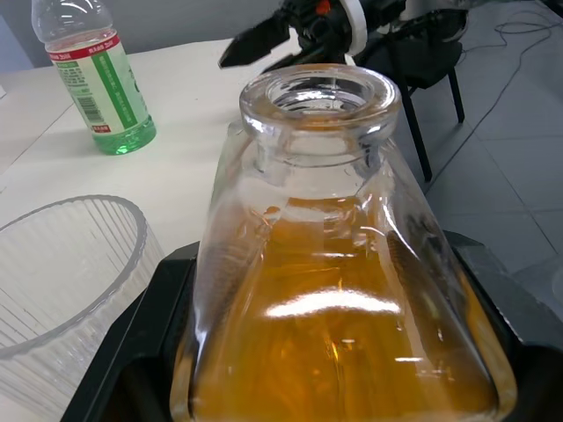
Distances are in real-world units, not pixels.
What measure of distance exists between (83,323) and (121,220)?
0.207 feet

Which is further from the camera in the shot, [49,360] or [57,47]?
[57,47]

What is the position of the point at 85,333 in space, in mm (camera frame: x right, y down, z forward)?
(-51, 32, 91)

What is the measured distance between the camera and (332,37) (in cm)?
28.8

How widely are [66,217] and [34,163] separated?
28.2 centimetres

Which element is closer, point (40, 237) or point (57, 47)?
point (40, 237)

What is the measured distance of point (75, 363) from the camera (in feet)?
0.324

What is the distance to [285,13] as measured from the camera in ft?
0.977

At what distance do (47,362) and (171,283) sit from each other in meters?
0.057

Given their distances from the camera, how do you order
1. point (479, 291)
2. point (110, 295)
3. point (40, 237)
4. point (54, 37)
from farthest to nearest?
point (54, 37) → point (40, 237) → point (110, 295) → point (479, 291)

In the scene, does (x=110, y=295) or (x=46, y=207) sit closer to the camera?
(x=110, y=295)

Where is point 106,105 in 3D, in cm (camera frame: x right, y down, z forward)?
(-16.1, -10.0, 32.4)

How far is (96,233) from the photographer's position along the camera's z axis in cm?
14.9

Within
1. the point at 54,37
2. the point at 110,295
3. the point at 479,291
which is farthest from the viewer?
the point at 54,37

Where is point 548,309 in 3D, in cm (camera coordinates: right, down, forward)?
(4.8, 1.7, 6.1)

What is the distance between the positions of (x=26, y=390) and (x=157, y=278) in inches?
2.83

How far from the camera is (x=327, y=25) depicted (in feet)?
0.936

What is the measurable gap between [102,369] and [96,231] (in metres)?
0.102

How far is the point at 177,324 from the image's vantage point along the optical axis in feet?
0.209

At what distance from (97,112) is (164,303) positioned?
0.320m

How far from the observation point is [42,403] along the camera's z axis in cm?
11.1

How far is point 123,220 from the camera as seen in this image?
0.472 ft

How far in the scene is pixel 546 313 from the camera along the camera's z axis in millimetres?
60
